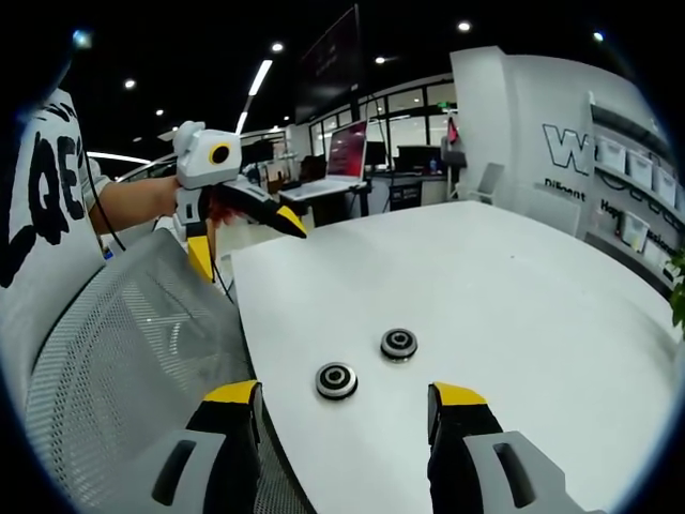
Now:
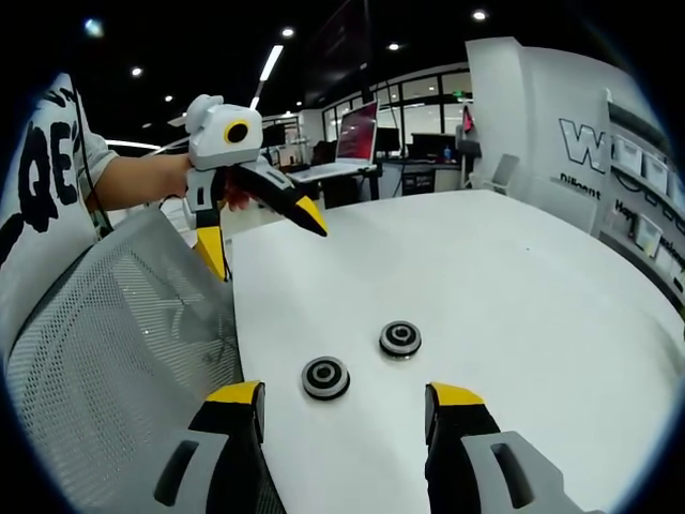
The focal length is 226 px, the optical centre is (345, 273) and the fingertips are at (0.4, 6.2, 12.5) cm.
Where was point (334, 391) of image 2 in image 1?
[344, 392]
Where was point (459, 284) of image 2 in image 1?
[449, 293]
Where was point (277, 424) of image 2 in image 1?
[294, 424]
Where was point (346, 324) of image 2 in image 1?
[348, 333]
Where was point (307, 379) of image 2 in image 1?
[320, 381]
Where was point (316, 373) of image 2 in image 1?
[328, 376]
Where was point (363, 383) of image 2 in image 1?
[367, 385]
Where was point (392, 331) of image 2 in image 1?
[391, 337]
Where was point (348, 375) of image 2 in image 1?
[356, 377]
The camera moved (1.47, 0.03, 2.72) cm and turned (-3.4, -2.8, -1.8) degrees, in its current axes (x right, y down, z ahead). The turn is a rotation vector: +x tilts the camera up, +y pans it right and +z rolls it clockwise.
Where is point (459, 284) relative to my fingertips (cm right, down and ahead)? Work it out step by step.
In image 1: (449, 293)
Lens distortion: small
Corrected for the turn = (449, 293) rotated by (3.4, 2.8, 1.8) degrees = (462, 283)
Shift in x = 462 - 459 = 3 px, too small to triangulate
Depth by eye: about 31.2 cm
Right of the camera: about 17.4 cm
Down from the camera: about 1.6 cm
From the fingertips = (right, down, depth) - fingertips = (17.4, 1.6, 31.2) - (0.4, 6.2, 12.5) = (17.0, -4.6, 18.7) cm
Between the fingers? no
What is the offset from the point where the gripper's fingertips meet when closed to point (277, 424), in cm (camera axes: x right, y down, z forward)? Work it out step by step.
In image 1: (294, 424)
Lens distortion: too large to triangulate
Depth by eye: about 15.9 cm
Right of the camera: about -5.9 cm
Down from the camera: about 13.2 cm
From the fingertips = (right, down, depth) - fingertips = (-5.9, 13.2, 15.9) - (0.4, 6.2, 12.5) = (-6.3, 7.0, 3.4) cm
Between the fingers? no
